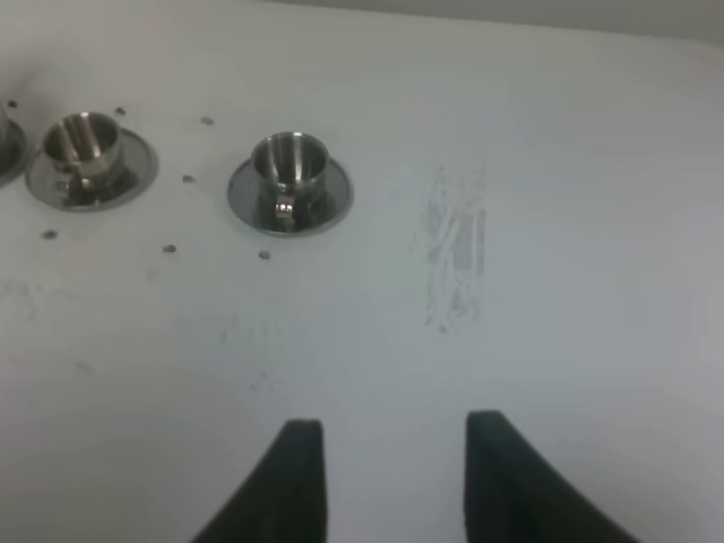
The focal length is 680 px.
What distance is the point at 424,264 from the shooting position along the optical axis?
0.499 meters

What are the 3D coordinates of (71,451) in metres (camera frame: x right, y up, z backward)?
(-0.166, -0.101, -0.398)

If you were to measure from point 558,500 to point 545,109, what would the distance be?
58.3cm

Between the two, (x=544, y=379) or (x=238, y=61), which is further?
(x=238, y=61)

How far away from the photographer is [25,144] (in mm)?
563

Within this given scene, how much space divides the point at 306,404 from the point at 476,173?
0.829 feet

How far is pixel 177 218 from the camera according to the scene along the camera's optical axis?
520 mm

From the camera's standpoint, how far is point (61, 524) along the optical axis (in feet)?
1.218

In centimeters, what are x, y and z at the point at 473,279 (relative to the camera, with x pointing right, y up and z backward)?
(8.2, -0.3, -49.1)

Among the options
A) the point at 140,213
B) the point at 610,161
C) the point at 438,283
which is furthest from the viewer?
the point at 610,161

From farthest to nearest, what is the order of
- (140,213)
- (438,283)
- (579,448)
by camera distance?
1. (140,213)
2. (438,283)
3. (579,448)

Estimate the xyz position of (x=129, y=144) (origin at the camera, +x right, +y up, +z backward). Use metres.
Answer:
(-0.187, 0.107, -0.558)

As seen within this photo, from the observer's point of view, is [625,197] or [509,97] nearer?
[625,197]

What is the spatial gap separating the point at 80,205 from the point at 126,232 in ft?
0.132

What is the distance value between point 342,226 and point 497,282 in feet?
0.406

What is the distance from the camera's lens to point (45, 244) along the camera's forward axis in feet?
1.635

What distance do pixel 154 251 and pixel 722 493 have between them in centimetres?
39.9

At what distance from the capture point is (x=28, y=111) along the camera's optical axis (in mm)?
593

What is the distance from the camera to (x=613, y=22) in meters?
0.716

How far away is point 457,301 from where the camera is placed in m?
0.478

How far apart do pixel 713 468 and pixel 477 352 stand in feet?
0.497

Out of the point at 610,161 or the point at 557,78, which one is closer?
the point at 610,161

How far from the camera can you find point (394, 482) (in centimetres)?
39.2
